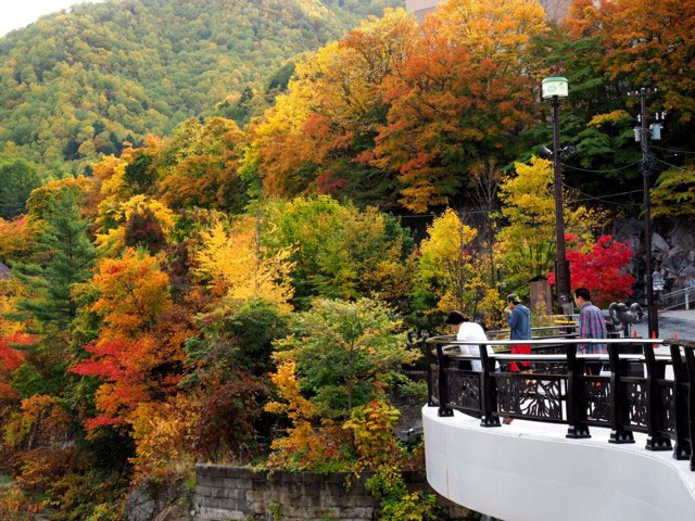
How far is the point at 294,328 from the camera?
22703mm

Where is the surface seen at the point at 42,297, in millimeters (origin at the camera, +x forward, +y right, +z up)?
(43938, -14022, -1725)

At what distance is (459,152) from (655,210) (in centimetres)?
995

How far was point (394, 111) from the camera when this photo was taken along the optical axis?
156ft

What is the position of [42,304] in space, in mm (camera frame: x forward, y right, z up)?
(41844, -13353, -1928)

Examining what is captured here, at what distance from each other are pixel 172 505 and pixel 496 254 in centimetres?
1594

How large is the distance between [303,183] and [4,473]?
23950 mm

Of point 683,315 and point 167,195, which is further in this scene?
point 167,195

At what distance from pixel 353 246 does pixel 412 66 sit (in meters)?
14.6

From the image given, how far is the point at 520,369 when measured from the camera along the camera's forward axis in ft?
45.1

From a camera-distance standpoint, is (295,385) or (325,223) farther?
(325,223)

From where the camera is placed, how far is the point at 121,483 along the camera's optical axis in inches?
1240

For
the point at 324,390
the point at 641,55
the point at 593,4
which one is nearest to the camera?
the point at 324,390

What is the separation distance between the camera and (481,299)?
3372 centimetres

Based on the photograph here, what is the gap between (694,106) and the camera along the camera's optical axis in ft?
135

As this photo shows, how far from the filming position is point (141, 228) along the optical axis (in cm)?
4891

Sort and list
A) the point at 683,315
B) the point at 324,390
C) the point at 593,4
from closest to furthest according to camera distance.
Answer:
the point at 324,390
the point at 683,315
the point at 593,4

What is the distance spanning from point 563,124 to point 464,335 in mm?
35791

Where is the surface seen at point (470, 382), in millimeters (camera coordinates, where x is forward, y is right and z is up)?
(11281, 1457, -1444)

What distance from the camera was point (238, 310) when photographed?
86.8ft

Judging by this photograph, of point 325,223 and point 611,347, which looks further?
point 325,223

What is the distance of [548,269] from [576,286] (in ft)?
6.60

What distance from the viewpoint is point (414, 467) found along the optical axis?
1938 centimetres
